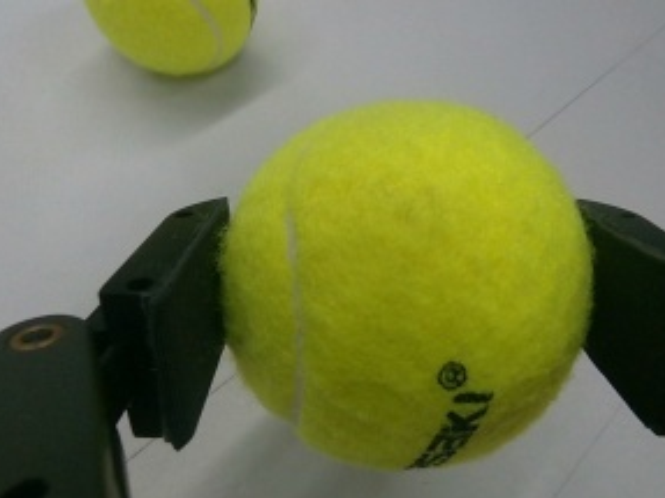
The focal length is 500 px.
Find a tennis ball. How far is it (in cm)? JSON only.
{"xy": [404, 258], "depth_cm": 7.6}
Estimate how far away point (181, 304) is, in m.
0.082
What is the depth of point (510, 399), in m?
0.083
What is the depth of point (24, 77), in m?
0.192
